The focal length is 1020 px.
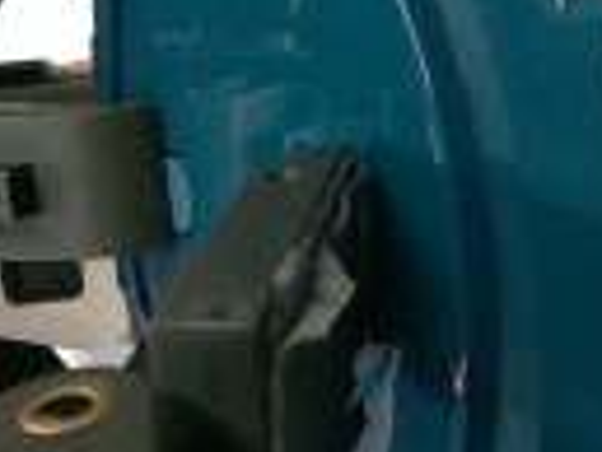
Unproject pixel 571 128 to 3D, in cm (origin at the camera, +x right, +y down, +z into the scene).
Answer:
(2.0, -0.7, 7.2)

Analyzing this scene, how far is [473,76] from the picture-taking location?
83mm

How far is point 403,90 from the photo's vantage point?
3.63 inches

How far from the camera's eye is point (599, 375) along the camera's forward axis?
73mm

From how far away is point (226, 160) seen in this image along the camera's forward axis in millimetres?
169

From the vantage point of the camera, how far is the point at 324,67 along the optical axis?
0.11 meters

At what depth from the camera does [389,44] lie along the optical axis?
9.3 cm

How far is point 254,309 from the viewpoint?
7.2 cm

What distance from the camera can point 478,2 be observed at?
8.0cm

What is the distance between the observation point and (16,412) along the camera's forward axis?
0.232 ft
